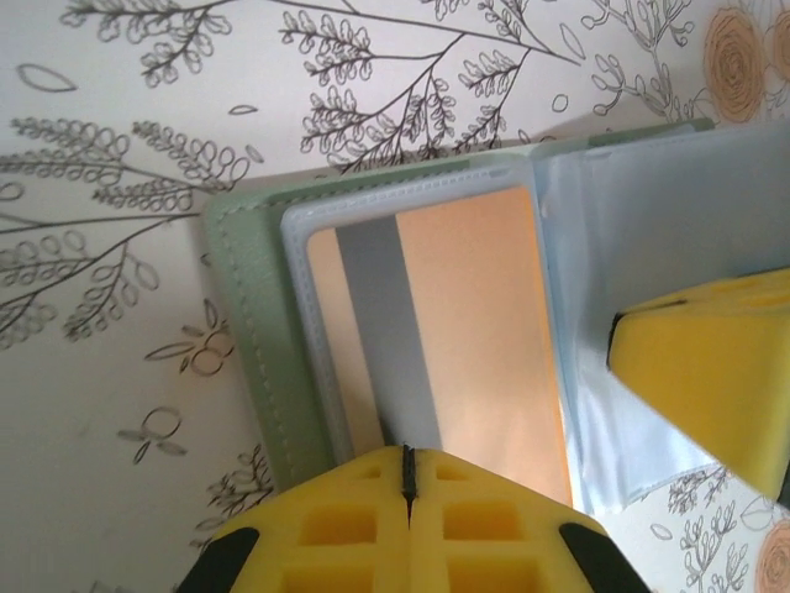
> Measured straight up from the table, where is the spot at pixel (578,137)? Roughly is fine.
~0 inches
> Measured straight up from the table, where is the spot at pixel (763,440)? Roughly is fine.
~2 inches
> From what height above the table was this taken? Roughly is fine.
~4 inches
